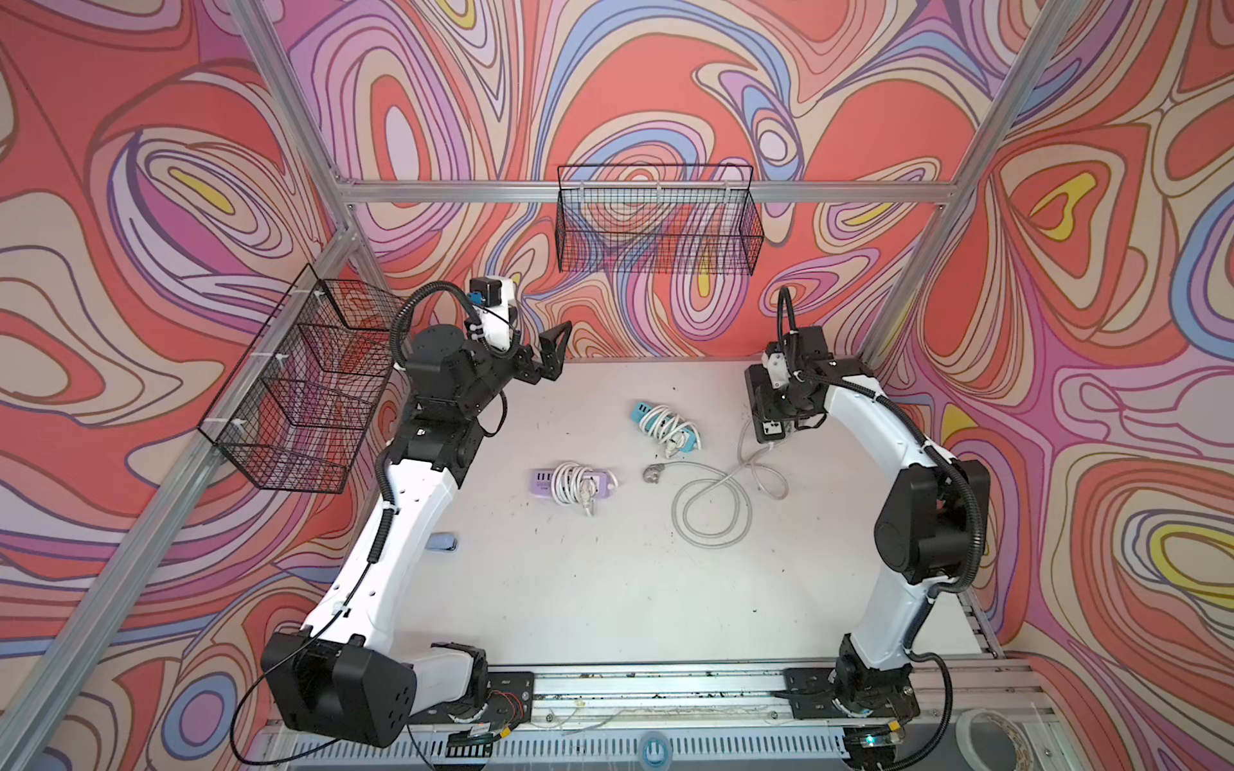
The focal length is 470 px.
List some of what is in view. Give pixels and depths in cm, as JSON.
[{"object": "blue power strip with cord", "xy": [677, 436], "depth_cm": 99.7}, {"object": "purple power strip with cord", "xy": [572, 484], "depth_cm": 92.0}, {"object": "aluminium frame", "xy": [948, 192], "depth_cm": 91.0}]
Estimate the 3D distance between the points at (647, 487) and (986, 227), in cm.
79.6
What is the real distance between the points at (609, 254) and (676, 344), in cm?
30.9
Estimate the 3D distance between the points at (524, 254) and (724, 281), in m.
0.460
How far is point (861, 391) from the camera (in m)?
0.614
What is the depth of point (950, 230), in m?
0.956
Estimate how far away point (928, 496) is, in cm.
49.7
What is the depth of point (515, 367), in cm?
62.1
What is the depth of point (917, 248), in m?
1.017
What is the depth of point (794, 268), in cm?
107.3
